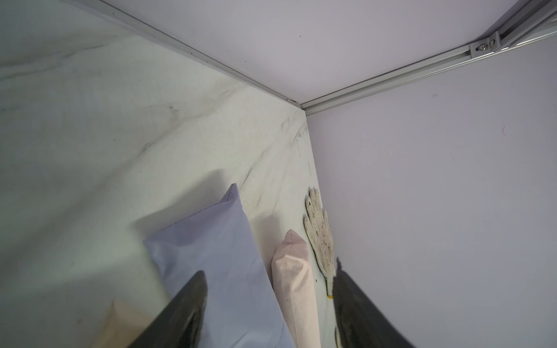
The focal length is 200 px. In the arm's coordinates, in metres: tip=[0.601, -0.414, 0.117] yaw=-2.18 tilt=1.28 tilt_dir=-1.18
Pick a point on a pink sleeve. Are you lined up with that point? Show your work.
Pink sleeve: pixel (294, 270)
Going straight down, the gripper lands at: (171, 281)
Offset right in the picture ≈ 0.126 m
Offset up in the picture ≈ 0.008 m
Picture right, in the arm's axes = (cos(yaw), sin(yaw)) = (cos(-2.18), sin(-2.18)) = (-0.572, -0.820)
Picture up, in the arm's axes = (-sin(yaw), cos(yaw)) = (0.820, -0.572)
Move = offset right × picture right + offset up × picture up = 0.126 × (-0.572, -0.820) + 0.008 × (0.820, -0.572) = (-0.066, -0.108) m
Goal = tip + move = (0.601, -0.414) + (-0.066, -0.108) = (0.535, -0.522) m
Length of the move = √((-0.066)² + (-0.108)²) = 0.127 m
Lined up (within 0.02 m)? 0.127 ≥ 0.02, so no
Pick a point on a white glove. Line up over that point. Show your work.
White glove: pixel (319, 229)
Going straight down, the gripper lands at: (171, 281)
Offset right in the picture ≈ 0.335 m
Offset up in the picture ≈ 0.089 m
Picture right, in the arm's axes = (cos(yaw), sin(yaw)) = (cos(-2.18), sin(-2.18)) = (-0.572, -0.820)
Picture up, in the arm's axes = (-sin(yaw), cos(yaw)) = (0.820, -0.572)
Move = offset right × picture right + offset up × picture up = 0.335 × (-0.572, -0.820) + 0.089 × (0.820, -0.572) = (-0.119, -0.326) m
Goal = tip + move = (0.601, -0.414) + (-0.119, -0.326) = (0.482, -0.740) m
Length of the move = √((-0.119)² + (-0.326)²) = 0.347 m
Already lined up (within 0.02 m)? 0.347 ≥ 0.02, so no
